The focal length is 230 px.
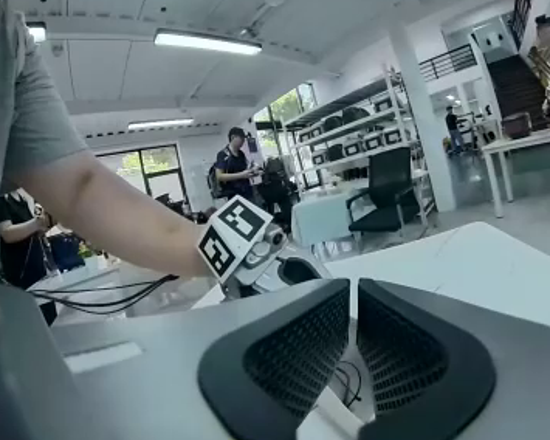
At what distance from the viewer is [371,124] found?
9.432 feet

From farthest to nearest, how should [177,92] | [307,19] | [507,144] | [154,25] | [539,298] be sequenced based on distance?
[177,92]
[307,19]
[154,25]
[507,144]
[539,298]

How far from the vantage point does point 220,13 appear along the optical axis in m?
2.058

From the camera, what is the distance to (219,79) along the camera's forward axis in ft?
12.291

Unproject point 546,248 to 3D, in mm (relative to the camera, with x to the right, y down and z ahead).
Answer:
(1852, 350, 972)

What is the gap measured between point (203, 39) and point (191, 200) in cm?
424.5

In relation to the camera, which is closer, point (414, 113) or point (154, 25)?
point (154, 25)

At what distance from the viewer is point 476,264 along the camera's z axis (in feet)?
1.002

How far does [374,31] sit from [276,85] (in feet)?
7.388

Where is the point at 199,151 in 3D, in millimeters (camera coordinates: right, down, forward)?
(-1928, -1618, 5785)

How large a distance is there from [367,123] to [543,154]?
2.454 m

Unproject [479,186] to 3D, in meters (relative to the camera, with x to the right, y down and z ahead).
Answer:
(2.634, -0.320, 2.268)

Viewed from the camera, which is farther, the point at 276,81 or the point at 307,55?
the point at 276,81

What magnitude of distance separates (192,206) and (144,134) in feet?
6.737

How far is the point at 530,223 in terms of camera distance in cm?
129.4

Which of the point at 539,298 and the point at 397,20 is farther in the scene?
the point at 397,20

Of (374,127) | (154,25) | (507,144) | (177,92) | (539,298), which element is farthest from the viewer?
(177,92)

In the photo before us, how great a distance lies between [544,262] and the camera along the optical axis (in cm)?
20.2

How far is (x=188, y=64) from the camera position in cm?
303.6

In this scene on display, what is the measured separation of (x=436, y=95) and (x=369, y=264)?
8.965 meters

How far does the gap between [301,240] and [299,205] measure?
0.402 m

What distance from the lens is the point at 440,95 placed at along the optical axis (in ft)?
19.767

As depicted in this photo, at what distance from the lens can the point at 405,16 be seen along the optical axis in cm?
197.5
